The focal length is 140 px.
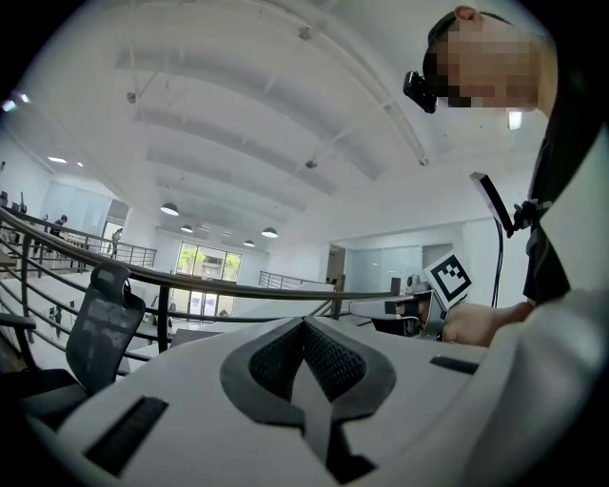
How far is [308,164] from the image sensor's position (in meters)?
2.203

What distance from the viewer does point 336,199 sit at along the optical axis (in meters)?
4.168

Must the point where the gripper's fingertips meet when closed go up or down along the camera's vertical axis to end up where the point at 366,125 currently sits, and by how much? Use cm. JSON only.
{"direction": "up", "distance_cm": 216.4}

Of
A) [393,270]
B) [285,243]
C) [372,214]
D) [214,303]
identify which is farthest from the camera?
[214,303]

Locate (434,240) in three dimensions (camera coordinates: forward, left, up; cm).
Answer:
(332.5, -374.5, 16.4)

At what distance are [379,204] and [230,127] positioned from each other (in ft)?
12.162

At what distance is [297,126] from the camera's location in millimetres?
2324

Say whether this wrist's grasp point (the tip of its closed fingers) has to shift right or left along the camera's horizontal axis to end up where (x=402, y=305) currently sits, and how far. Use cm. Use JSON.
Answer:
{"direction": "right", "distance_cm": 13.6}

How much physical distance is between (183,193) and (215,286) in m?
5.997

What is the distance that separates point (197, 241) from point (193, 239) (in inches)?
8.17

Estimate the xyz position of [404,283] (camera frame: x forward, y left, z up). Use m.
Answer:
(3.915, -3.155, -1.198)

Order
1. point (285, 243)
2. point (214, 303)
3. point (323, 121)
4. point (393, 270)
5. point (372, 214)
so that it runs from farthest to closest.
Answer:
point (214, 303) > point (285, 243) > point (393, 270) > point (372, 214) > point (323, 121)

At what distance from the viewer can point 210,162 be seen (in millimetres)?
3386

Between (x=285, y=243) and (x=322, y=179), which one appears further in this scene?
(x=285, y=243)

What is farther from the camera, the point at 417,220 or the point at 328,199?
the point at 328,199

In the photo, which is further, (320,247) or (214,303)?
(214,303)

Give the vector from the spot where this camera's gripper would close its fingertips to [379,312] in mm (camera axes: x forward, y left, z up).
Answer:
(74, -100, -43)

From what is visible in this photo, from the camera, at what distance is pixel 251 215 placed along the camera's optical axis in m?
5.951

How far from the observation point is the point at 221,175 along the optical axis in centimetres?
386.0

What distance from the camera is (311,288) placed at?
339.4cm

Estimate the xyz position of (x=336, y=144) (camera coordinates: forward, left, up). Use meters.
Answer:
(2.409, -0.620, 1.965)

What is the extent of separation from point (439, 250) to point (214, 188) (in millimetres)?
7594

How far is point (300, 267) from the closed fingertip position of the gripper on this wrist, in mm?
5254

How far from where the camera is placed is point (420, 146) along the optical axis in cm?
183.0

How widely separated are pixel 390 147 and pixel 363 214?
1.610 metres

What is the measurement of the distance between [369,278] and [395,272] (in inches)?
37.97

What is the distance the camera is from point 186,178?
384.3 centimetres
